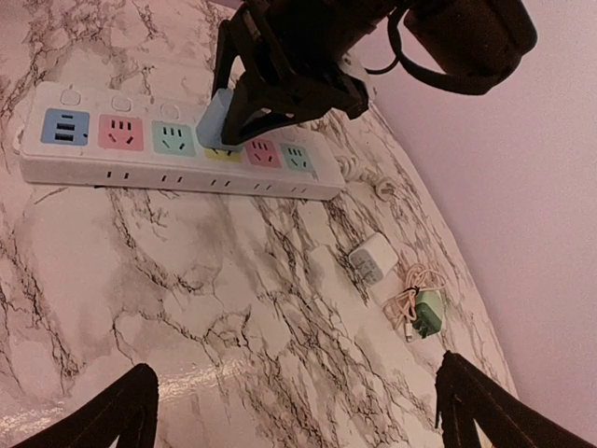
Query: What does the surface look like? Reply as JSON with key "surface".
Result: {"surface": "white marble with dark veins"}
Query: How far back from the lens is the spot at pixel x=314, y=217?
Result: 330 mm
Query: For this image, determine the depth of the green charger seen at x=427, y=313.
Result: 322 mm
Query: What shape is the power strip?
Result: A long rectangular bar
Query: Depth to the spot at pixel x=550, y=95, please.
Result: 394 mm
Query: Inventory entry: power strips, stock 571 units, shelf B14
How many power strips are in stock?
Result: There are 571 units in stock.
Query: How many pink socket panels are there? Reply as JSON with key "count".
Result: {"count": 2}
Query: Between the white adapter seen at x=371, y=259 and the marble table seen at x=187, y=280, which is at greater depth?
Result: the white adapter
